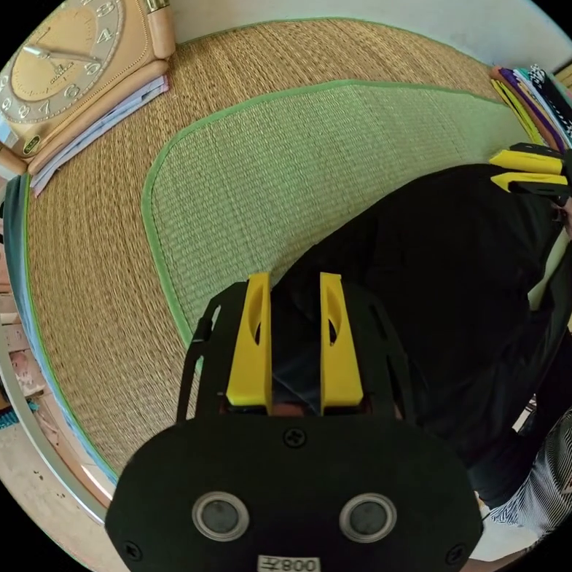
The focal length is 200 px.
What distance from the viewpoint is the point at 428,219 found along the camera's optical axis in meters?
0.250

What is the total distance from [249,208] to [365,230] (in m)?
0.153

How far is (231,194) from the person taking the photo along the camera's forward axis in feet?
0.808

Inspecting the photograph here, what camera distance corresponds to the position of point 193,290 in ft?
0.805

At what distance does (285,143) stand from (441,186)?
10.23 inches

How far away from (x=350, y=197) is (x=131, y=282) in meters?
0.325

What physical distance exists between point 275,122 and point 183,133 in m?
0.141

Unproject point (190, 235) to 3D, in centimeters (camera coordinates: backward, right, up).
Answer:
(-24.5, -12.4, 6.5)

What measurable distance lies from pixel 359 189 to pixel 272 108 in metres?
0.186

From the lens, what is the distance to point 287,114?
246 mm

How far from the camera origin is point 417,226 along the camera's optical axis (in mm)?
250

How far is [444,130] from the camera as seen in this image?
0.261 m

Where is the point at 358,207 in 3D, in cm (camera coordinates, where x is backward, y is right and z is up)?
(-25.4, 9.8, 10.7)

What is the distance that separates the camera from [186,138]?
9.48 inches

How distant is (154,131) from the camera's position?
23.8cm

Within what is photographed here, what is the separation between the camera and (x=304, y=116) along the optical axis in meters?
0.247

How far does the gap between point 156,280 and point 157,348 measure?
0.306ft

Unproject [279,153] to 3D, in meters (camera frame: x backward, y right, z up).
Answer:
(-0.248, -0.011, 0.182)
